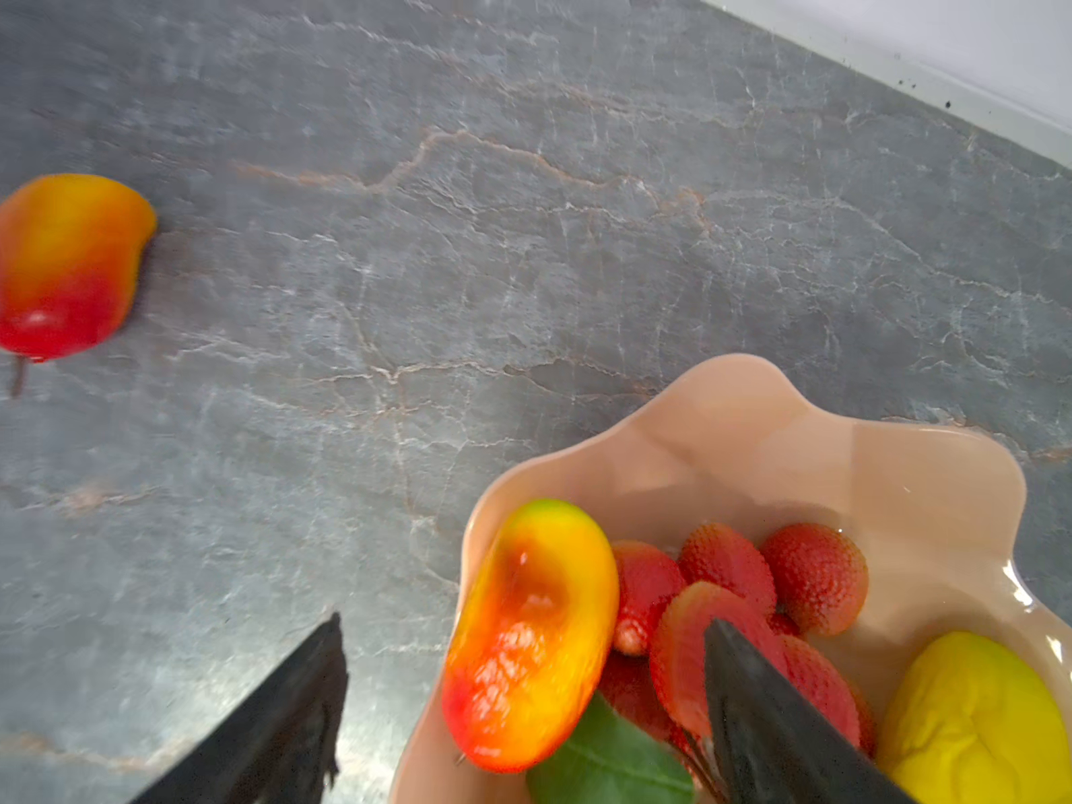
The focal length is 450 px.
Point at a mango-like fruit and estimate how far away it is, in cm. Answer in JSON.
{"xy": [537, 618], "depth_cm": 13.3}
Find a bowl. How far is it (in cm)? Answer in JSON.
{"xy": [730, 452], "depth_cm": 18.7}
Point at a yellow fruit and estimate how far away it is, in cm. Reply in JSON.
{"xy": [972, 747], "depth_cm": 14.8}
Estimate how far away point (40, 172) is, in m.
0.233
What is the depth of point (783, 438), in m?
0.180
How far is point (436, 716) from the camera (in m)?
0.153
